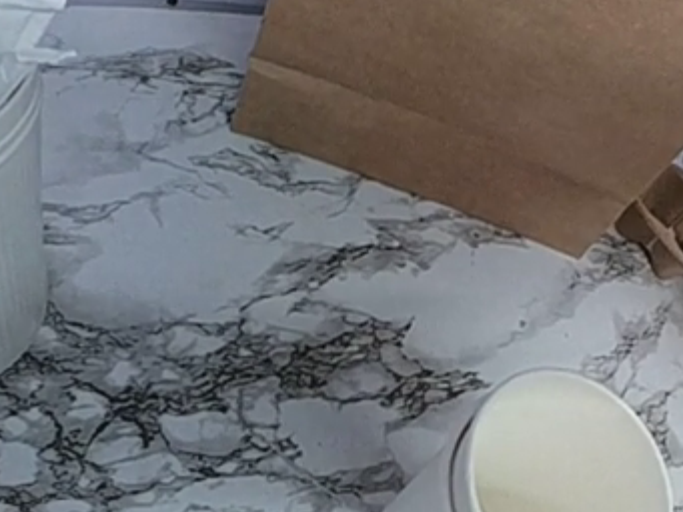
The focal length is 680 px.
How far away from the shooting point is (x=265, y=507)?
296 mm

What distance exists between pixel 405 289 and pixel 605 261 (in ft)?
0.583

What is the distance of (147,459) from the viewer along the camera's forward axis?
0.292 metres

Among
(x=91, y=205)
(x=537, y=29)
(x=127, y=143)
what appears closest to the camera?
(x=537, y=29)

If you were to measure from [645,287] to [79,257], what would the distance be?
0.394 metres

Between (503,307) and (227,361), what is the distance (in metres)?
0.180

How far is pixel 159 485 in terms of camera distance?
28.7 centimetres

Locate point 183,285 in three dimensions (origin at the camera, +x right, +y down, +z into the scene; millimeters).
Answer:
(-84, 15, 352)

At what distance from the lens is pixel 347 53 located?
0.369 meters

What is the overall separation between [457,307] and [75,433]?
23.1 cm

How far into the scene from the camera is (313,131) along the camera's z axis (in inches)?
16.46

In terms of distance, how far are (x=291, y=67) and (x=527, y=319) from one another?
0.212 metres

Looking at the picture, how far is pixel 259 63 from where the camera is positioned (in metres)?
0.386

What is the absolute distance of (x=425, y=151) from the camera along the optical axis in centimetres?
41.7

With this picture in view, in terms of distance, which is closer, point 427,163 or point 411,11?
point 411,11

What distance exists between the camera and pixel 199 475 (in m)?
0.296

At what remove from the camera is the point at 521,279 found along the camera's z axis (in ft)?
1.429

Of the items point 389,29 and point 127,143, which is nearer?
point 389,29

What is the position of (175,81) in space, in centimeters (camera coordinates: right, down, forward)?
(-11.2, -12.0, 44.0)

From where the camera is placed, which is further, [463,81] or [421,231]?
[421,231]

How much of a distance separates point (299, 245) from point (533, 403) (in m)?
0.191

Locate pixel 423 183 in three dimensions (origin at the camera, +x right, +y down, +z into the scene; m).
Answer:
(0.053, -0.048, 0.438)

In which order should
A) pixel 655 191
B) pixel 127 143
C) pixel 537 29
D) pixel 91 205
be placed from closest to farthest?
1. pixel 537 29
2. pixel 91 205
3. pixel 127 143
4. pixel 655 191
